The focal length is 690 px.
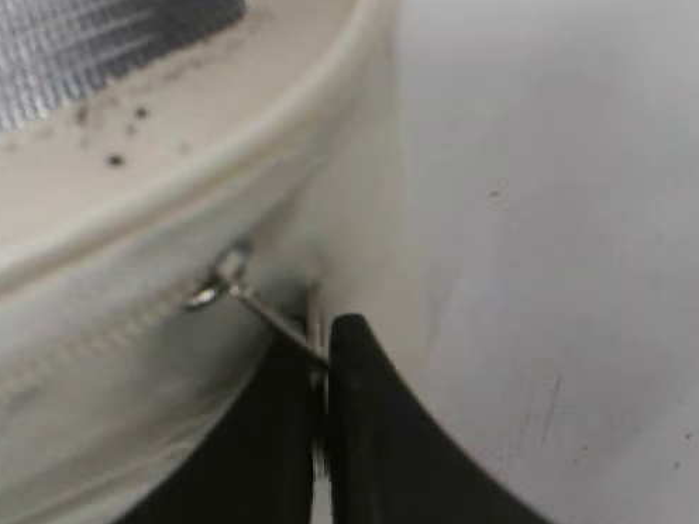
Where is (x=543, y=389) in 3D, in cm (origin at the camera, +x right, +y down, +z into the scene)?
(5.3, 3.5, 19.3)

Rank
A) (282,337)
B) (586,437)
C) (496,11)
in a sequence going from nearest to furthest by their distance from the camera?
(282,337) → (586,437) → (496,11)

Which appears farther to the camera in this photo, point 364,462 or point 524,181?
point 524,181

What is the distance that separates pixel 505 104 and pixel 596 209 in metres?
0.049

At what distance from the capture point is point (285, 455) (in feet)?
0.259

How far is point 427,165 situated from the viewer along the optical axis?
0.232 m

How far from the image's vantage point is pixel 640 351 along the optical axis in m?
0.196

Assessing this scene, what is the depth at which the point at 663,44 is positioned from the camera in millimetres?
242

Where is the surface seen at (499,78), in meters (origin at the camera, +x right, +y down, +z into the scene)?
(0.053, -0.065, 0.243)

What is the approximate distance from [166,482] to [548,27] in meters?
0.227

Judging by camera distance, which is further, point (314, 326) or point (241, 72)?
point (314, 326)

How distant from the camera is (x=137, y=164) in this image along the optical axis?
0.212ft

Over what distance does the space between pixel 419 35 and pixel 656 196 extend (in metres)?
0.102

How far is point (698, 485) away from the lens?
179mm

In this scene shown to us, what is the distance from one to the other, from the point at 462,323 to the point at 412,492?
0.135 meters

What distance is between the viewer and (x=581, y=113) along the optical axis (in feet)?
0.763

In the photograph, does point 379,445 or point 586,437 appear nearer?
point 379,445

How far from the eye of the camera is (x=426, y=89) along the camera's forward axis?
246mm

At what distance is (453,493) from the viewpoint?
0.233ft

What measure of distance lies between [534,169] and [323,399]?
139 mm

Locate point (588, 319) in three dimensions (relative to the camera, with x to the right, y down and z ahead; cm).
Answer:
(6.8, 1.6, 20.2)

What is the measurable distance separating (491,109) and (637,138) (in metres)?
0.048

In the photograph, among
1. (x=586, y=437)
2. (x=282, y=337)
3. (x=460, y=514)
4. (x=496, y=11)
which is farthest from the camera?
(x=496, y=11)
